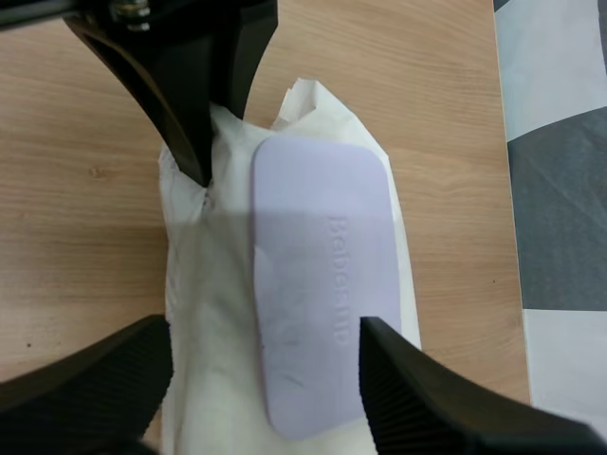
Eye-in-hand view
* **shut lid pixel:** (322, 285)
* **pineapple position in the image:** Not in frame.
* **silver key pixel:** Not visible.
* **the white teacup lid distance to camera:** White teacup lid not found.
